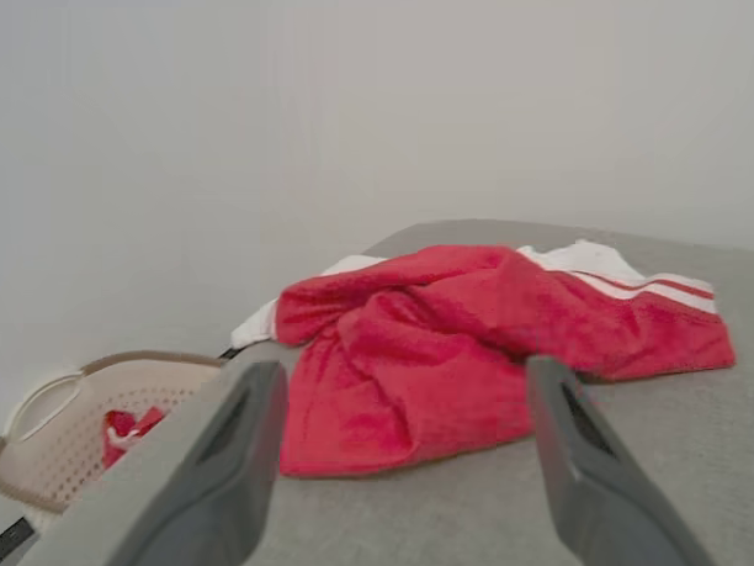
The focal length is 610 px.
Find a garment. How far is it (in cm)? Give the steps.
Position in the image: (430, 331)
Edge pixels: (458, 244), (506, 443)
Size in pixels = sqrt((506 - 458)**2 + (443 - 244)**2) = 205 px
Real size ~ 11.1 cm
Depth = focal length * real size / size in pixels = 610 * 11.1 / 205 = 33.0 cm
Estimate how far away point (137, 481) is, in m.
0.322
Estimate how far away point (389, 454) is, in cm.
28.3
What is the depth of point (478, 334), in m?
0.304
